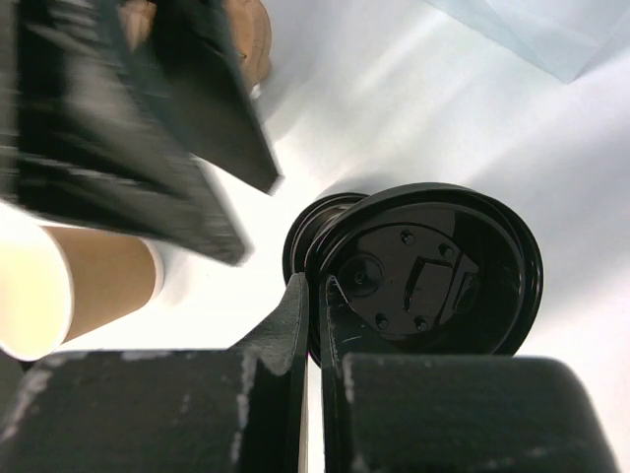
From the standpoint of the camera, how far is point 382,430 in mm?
31

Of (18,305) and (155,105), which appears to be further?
(18,305)

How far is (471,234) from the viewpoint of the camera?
0.146 meters

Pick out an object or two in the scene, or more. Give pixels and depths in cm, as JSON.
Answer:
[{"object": "cup", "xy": [59, 286], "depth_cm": 22.4}]

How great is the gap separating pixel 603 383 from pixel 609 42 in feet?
0.593

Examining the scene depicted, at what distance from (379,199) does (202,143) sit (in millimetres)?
93

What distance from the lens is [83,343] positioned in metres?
0.350

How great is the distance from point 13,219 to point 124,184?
0.167 meters

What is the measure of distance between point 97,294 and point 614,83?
32.2cm

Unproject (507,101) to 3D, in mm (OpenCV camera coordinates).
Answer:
(106, -78, 216)

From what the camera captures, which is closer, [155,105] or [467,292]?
[155,105]

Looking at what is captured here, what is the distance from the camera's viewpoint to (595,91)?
0.660 ft

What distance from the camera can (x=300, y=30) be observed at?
0.842 ft

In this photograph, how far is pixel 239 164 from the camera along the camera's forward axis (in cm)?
18.3

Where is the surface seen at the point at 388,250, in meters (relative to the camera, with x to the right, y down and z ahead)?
(0.027, 0.005, 0.150)

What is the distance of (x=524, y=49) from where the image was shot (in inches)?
8.02

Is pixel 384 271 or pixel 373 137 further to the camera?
pixel 373 137

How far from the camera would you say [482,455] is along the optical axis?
29 mm
